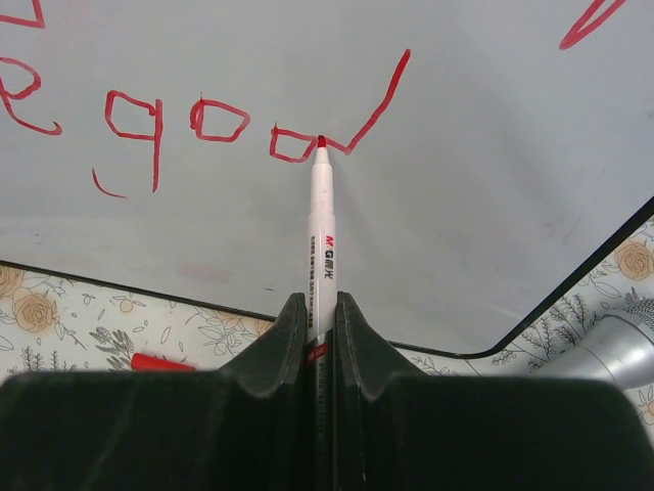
In camera coordinates, the surface at [488, 327] has a depth of 0.257 m.
The surface at [606, 298] sits deeper in the scene than the surface at [298, 325], by 0.185 m.
The camera sees the surface at [57, 275] at a depth of 0.286 m.
The surface at [31, 28] appears at a camera distance of 0.143 m.
Subtracting the depth of the surface at [348, 30] from that of the surface at [235, 278] gives 0.130 m.
